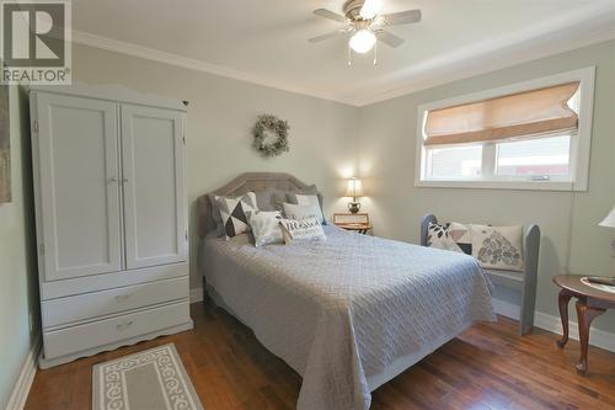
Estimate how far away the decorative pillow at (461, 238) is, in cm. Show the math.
Edge pixels: (465, 224), (465, 253)
Real size ~ 28.8 cm
Apparent size = 253 - 224 = 29 px
Focal length ~ 300 px
Distance from the camera = focal length * real size / apparent size = 300 * 28.8 / 29 = 297.9 cm
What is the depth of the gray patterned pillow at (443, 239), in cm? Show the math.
Edge pixels: (427, 243), (461, 249)
Real size ~ 35.1 cm
Apparent size = sqrt((461 - 427)**2 + (249 - 243)**2) = 35 px
Distance from the camera = focal length * real size / apparent size = 300 * 35.1 / 35 = 300.9 cm
